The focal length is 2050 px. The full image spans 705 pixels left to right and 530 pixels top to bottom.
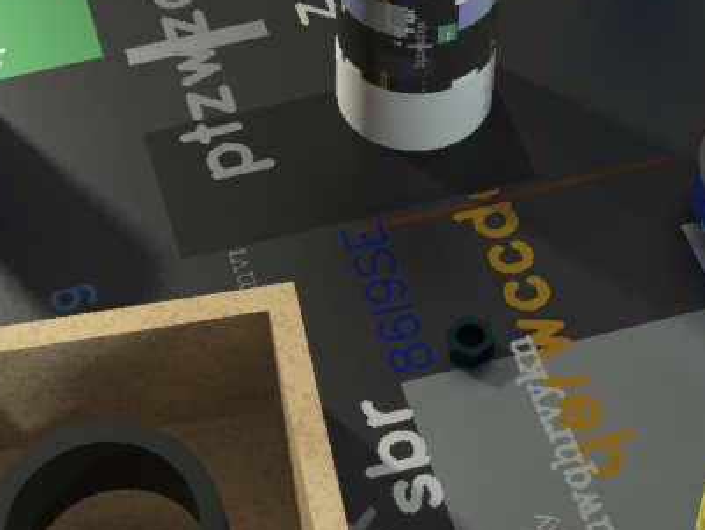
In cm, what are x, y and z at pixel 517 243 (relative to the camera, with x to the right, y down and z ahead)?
(7.6, -1.0, 94.7)

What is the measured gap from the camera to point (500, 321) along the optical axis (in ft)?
3.017

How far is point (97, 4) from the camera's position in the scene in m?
1.044

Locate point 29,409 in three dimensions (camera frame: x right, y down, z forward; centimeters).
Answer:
(-13.6, 6.1, 85.3)

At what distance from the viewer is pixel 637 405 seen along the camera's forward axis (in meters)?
0.892

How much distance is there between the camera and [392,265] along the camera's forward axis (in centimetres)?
93.9

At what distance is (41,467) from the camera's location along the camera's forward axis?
79.2cm

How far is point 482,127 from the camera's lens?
990mm

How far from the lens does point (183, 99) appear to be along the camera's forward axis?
3.290 ft

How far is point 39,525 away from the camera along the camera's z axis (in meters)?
0.821

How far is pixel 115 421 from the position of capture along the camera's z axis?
31.45 inches
